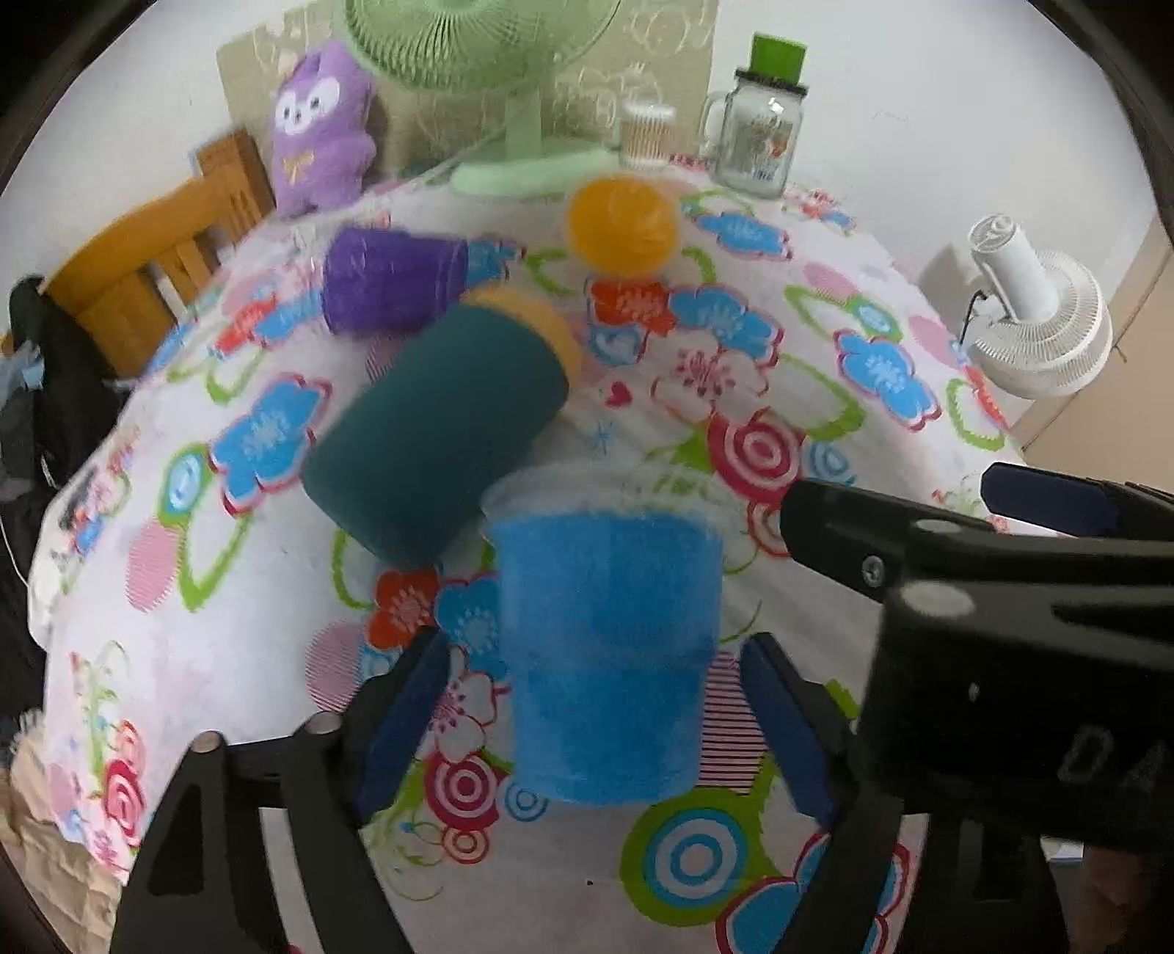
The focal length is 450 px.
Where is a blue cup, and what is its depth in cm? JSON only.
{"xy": [606, 646], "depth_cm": 9.8}
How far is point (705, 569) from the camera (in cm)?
11.0
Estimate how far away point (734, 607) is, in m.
0.166
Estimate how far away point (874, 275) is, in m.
0.302
